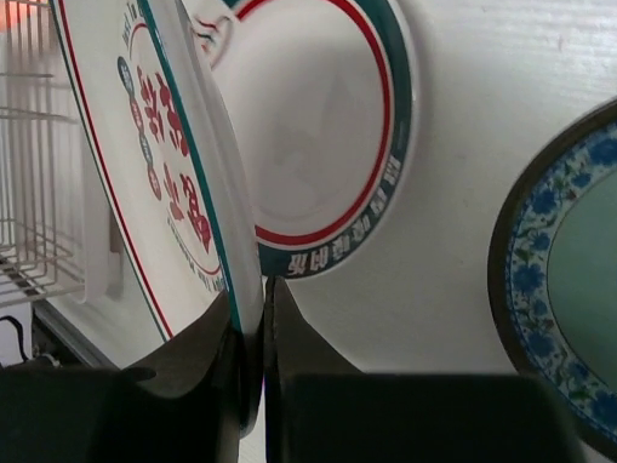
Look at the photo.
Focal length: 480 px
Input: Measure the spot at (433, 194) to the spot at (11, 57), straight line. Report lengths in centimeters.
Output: 58.5 cm or so.
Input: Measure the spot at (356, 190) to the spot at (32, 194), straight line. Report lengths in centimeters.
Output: 49.6 cm or so.
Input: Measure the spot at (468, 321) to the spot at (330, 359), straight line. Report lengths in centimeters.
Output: 18.2 cm or so.
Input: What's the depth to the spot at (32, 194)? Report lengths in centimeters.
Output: I'd estimate 58.3 cm.
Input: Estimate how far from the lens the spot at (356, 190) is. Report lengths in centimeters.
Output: I'd say 26.6 cm.
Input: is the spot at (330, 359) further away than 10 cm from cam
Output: no
